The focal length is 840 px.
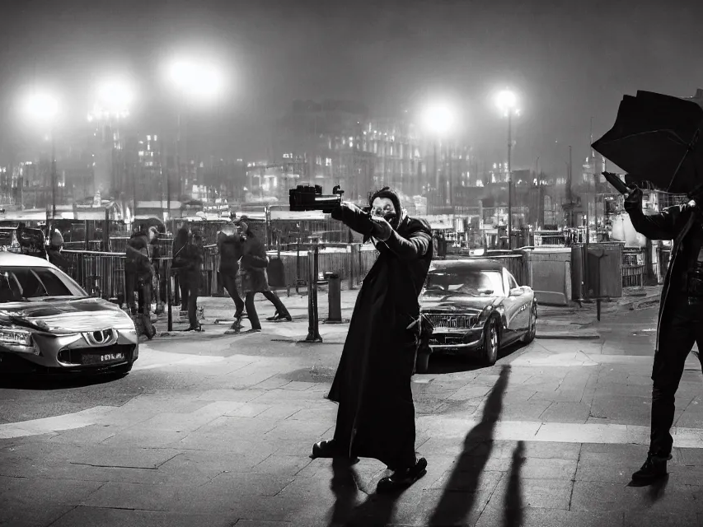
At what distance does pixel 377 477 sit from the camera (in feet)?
18.8

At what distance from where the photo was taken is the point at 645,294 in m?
23.5

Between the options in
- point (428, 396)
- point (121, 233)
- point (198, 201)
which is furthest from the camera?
point (198, 201)

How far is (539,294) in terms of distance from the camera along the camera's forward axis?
2052 centimetres

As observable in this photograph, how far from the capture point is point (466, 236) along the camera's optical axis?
4603 centimetres

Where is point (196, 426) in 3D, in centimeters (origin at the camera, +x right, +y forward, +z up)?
(-137, 738, -145)

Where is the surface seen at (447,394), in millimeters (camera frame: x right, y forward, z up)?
(1023, 8960, -1407)

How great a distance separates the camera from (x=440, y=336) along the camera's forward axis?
11.0 metres

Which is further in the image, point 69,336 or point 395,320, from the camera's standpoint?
point 69,336

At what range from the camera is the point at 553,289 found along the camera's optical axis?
2060 cm

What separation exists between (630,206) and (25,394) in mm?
6656

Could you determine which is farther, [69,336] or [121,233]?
[121,233]

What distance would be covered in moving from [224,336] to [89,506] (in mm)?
9029

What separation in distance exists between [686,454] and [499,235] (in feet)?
133

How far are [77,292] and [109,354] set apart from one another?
1.70m

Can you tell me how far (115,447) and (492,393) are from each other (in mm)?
4134

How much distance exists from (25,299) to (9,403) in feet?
7.19

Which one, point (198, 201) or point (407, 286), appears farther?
point (198, 201)

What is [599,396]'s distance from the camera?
8629 mm

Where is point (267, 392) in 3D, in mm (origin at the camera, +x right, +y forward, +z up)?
(-917, 9106, -1407)

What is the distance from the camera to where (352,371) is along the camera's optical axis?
5712 millimetres

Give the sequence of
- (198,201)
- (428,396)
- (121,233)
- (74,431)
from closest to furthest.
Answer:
(74,431), (428,396), (121,233), (198,201)

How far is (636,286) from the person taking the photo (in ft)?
88.4
